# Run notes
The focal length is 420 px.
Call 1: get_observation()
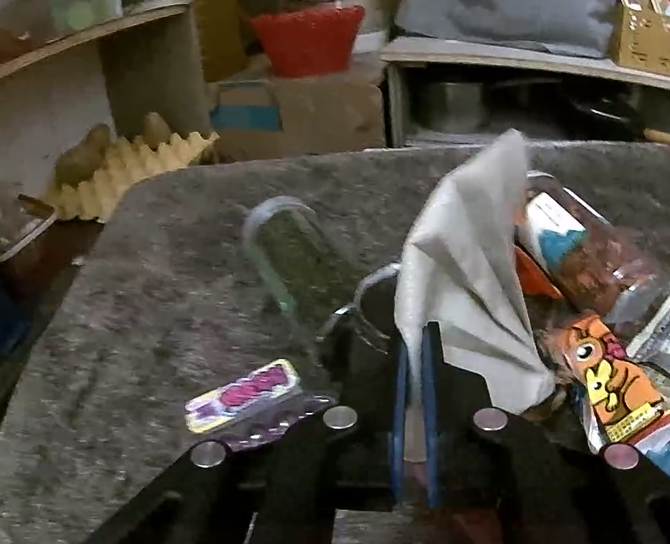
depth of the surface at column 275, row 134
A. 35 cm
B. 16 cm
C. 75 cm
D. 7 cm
C.

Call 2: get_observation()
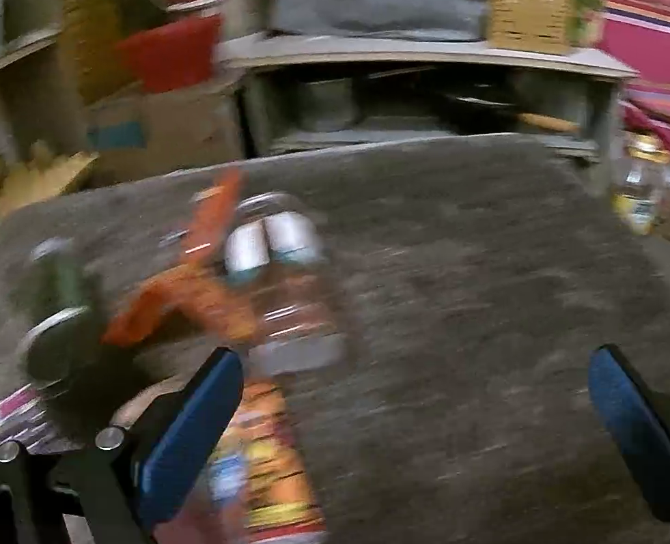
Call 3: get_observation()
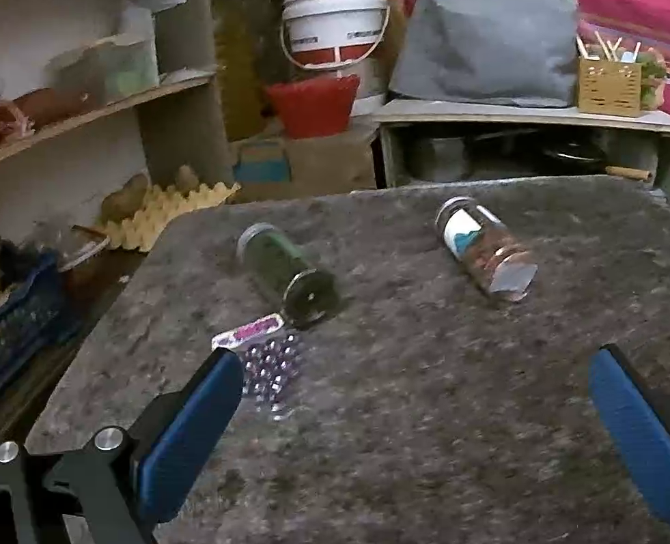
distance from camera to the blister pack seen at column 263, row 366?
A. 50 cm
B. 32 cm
B.

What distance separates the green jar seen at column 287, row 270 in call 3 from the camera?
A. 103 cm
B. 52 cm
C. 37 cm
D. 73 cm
C.

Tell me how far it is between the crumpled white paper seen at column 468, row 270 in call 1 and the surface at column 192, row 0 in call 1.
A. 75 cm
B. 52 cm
A.

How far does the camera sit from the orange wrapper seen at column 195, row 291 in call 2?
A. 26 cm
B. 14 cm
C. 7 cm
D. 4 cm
A.

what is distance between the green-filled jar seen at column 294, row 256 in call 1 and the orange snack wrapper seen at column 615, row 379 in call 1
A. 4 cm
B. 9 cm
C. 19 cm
C.

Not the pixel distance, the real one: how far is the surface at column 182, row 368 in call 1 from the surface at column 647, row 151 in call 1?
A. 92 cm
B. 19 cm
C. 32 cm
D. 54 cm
D.

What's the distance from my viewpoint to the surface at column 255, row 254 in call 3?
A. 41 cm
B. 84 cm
A.

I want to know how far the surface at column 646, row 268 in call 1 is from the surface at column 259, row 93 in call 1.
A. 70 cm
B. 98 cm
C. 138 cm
A.

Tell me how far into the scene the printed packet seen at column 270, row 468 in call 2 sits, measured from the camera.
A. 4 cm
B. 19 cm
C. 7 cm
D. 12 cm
B.

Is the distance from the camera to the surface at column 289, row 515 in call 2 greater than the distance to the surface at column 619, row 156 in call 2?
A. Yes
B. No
B.

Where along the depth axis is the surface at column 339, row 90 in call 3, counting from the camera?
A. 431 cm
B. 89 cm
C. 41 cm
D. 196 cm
B.

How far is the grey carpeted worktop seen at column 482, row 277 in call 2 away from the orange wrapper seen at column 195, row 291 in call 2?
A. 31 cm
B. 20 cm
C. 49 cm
B.

